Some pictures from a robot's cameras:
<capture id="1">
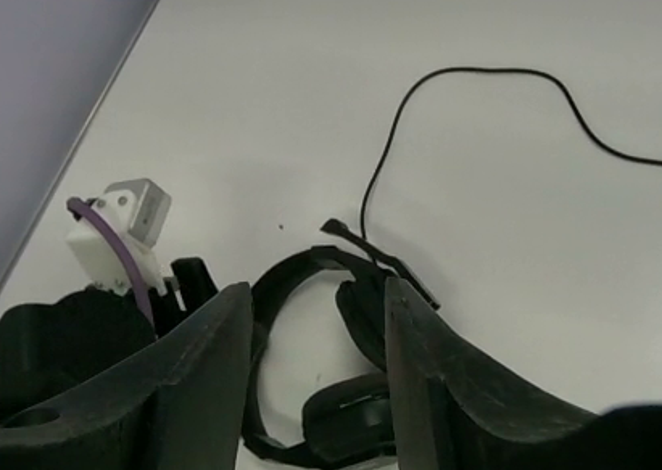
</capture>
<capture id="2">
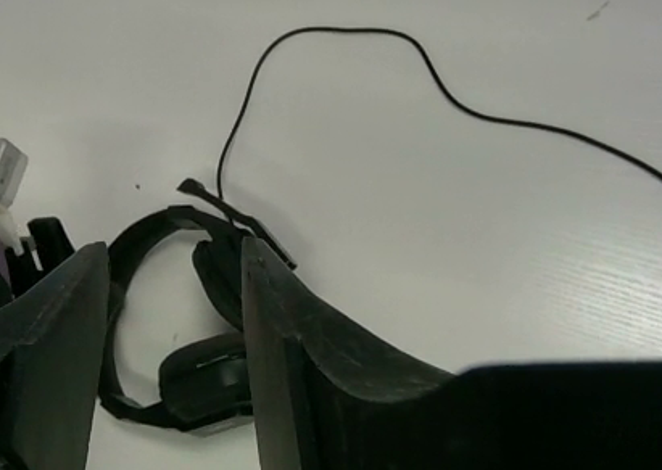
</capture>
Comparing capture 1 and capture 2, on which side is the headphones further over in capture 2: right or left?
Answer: Left.
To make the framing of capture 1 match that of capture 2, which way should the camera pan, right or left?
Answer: Right.
